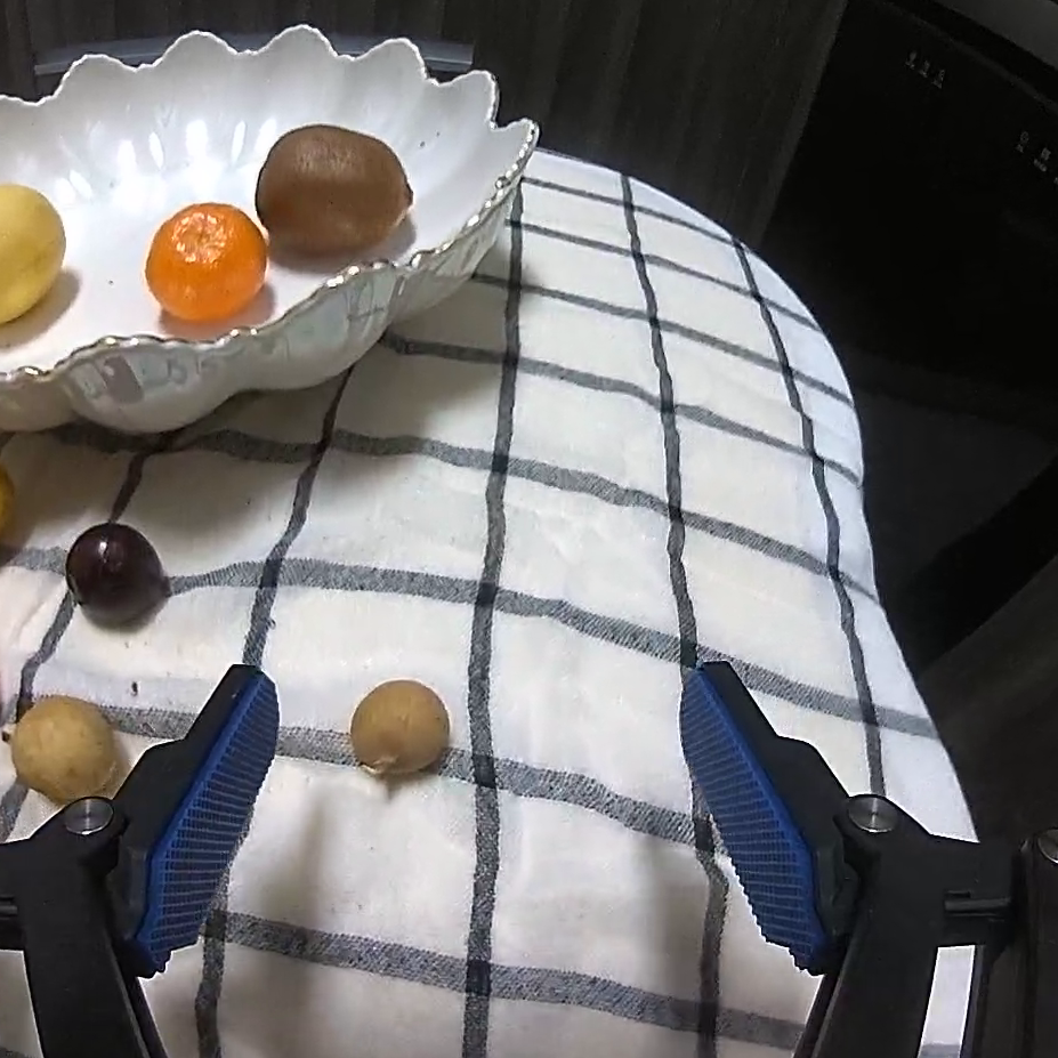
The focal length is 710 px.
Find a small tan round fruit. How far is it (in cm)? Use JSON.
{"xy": [400, 723], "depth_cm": 15.4}
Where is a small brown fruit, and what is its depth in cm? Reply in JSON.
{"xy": [330, 186], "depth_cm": 25.0}
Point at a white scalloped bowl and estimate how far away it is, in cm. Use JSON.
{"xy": [127, 145], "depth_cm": 31.3}
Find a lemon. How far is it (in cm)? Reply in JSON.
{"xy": [0, 248], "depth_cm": 21.0}
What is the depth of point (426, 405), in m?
0.245
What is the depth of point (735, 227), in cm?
85.7
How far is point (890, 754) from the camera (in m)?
0.176
